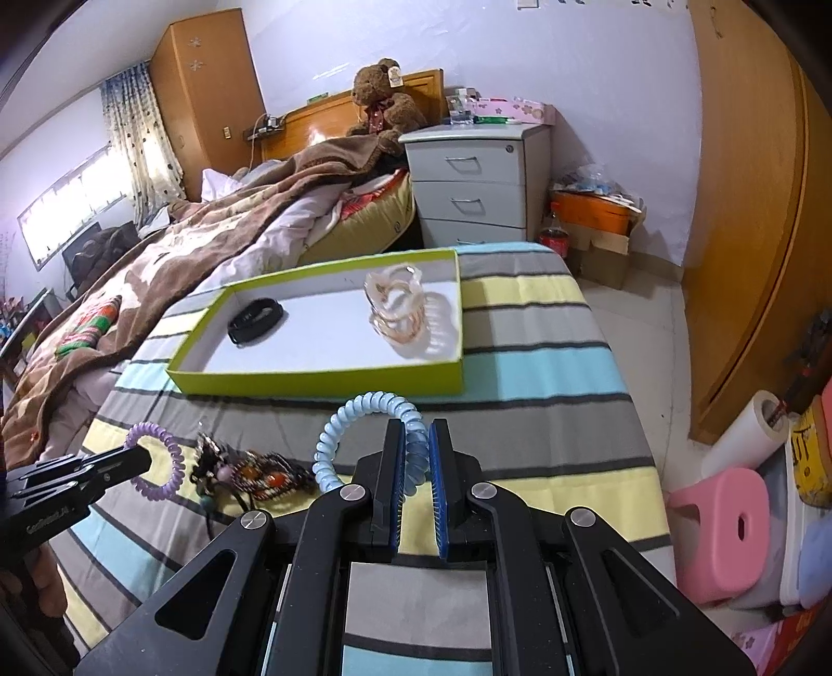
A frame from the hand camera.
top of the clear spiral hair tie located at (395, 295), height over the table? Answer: 4.0 cm
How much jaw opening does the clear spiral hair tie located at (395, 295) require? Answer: 4.2 cm
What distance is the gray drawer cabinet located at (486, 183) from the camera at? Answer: 85.5 cm
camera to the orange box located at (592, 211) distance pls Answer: 91.5 cm
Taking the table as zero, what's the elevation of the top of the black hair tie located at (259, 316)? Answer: 1.9 cm
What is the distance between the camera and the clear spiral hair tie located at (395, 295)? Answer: 25.7 cm
